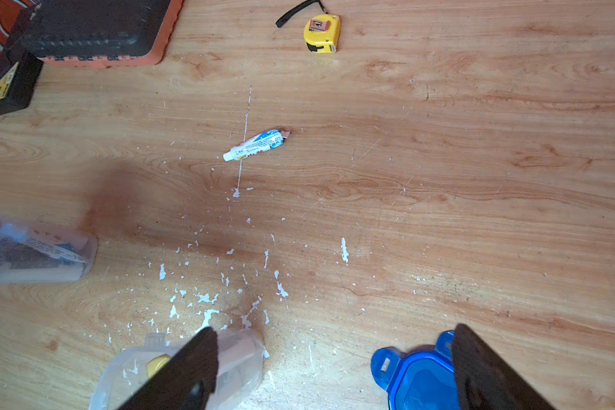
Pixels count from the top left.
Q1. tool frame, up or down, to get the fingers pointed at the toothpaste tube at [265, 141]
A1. down

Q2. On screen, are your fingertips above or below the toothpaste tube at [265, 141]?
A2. below

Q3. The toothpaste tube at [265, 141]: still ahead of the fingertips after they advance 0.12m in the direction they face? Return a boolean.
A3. true

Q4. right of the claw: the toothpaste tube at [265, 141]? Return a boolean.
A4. false

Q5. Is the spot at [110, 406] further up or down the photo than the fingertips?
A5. down

